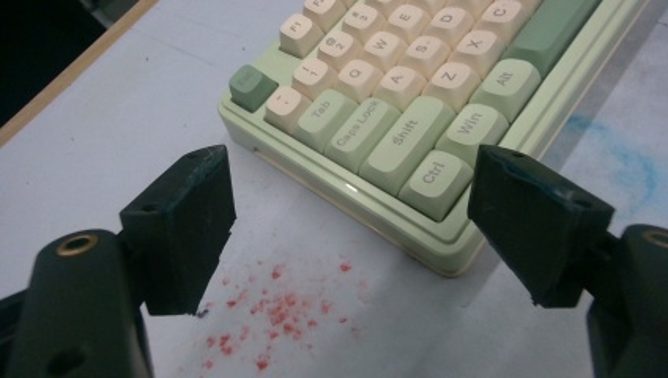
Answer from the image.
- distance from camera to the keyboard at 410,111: 13 centimeters.
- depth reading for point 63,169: 25 centimeters.
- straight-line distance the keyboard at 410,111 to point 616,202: 8 centimeters.
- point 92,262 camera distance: 6 centimeters.
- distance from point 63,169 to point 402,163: 26 centimeters.
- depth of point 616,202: 12 centimeters.
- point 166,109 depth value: 25 centimeters.
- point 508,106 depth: 12 centimeters.
